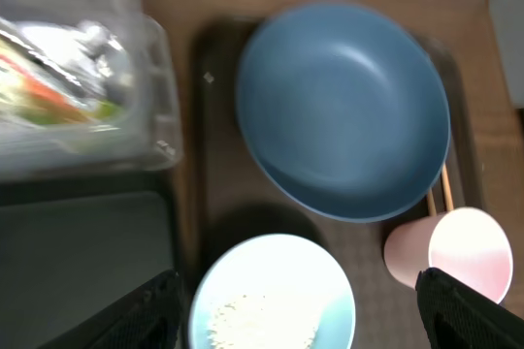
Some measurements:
end effector tip to the dark blue dish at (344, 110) distance (mm) = 254
the pink cup lateral side vs the fingertips = right
fingers to the pink cup forward along the approach axis (mm) = 149
